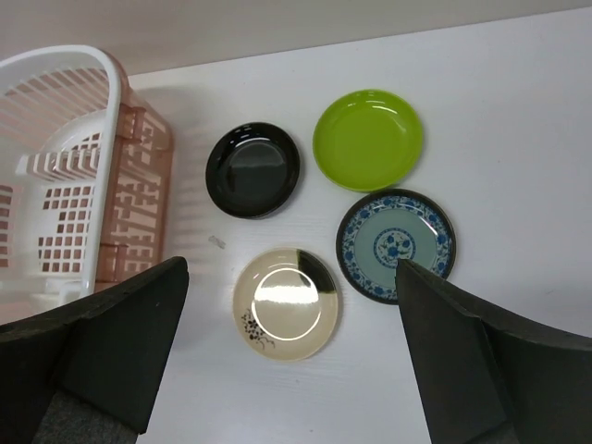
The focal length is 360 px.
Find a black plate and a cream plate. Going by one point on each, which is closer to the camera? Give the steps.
Black plate: pixel (253, 164), depth ≈ 55.6 cm
Cream plate: pixel (287, 304), depth ≈ 50.2 cm
Depths: 50.2 < 55.6
Closer: cream plate
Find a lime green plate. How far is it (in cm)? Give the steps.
Pixel: (368, 134)
Opposite edges: (314, 140), (422, 140)
Size in pixels = 422 - 314 = 108 px
True size ≈ 15.0 cm
Depth = focal length * true size / size in pixels = 360 * 15.0 / 108 = 50.0 cm
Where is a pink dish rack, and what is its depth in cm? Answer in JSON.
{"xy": [87, 148], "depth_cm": 64.3}
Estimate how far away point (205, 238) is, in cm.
55.9
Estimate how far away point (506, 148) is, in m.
0.473
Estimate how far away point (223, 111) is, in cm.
59.7
